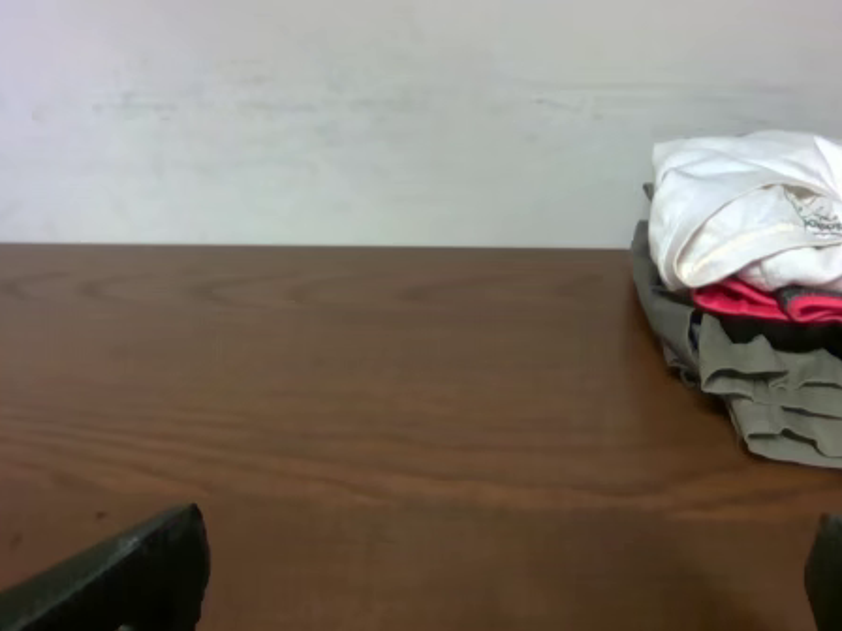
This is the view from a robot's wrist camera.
- gripper tip distance to the white garment at x=786, y=207: 333 mm.
